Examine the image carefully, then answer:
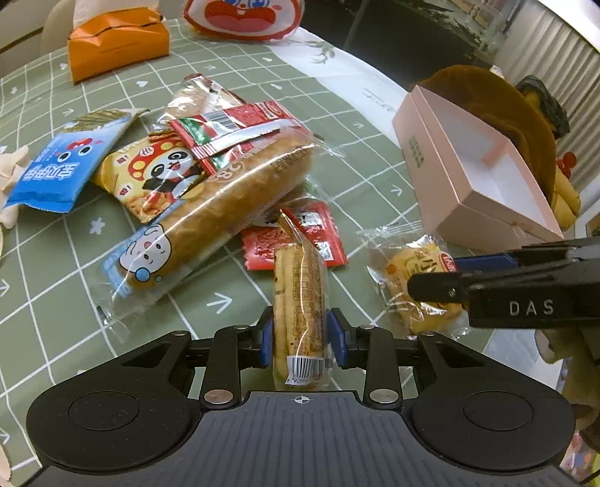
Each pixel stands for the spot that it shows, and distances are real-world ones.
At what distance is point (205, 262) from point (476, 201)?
219 millimetres

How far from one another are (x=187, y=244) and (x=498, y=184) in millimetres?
449

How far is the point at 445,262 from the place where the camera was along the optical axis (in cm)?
18.0

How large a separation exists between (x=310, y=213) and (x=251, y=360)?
0.460 feet

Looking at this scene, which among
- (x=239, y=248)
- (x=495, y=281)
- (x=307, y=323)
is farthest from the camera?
(x=239, y=248)

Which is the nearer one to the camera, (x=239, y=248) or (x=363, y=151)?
(x=239, y=248)

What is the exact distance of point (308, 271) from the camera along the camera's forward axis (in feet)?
0.459

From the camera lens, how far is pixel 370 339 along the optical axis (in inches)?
3.64

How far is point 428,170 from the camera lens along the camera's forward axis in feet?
0.839

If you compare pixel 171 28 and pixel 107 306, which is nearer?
pixel 107 306

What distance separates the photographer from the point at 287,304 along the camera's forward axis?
5.17 inches

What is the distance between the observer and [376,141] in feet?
1.021

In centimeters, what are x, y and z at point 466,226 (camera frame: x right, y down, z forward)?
(15.5, -1.9, 22.9)

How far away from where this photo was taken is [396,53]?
1670 mm

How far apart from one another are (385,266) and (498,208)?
125mm

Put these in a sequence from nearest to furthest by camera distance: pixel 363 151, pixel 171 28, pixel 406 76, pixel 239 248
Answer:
pixel 239 248 → pixel 363 151 → pixel 171 28 → pixel 406 76

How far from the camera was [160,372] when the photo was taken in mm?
65

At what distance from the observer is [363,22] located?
1.682 m

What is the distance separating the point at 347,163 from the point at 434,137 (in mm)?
98

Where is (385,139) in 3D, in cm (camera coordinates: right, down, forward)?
(10.6, -13.4, 32.1)

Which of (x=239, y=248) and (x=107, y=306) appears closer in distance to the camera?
(x=107, y=306)

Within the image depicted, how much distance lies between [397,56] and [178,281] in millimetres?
2266

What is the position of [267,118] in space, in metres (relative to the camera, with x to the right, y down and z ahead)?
(-0.030, -0.120, 0.243)
